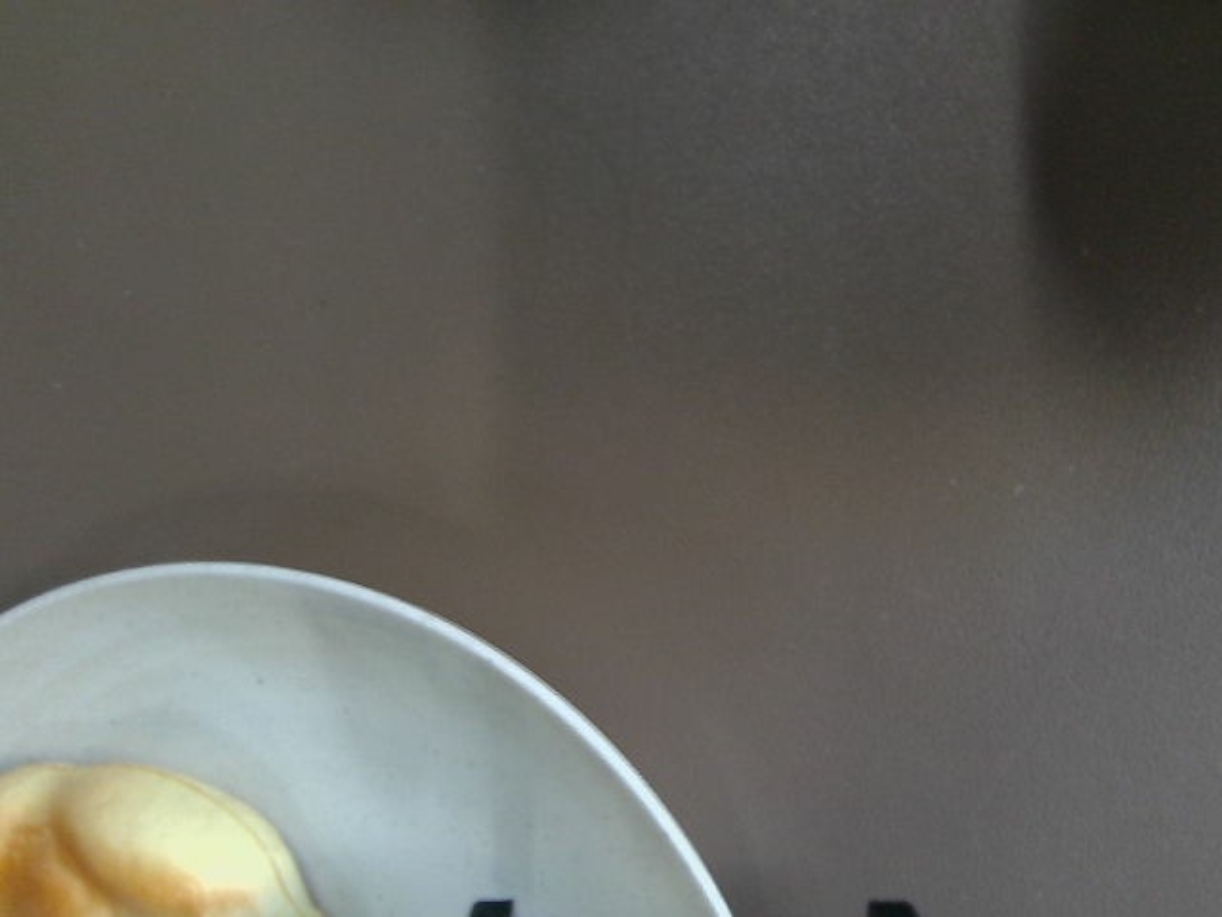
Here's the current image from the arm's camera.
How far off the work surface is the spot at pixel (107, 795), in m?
0.016 meters
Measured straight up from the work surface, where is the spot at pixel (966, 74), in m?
0.000 meters
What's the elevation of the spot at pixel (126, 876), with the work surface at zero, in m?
0.020 meters
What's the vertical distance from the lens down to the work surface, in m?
0.165 meters
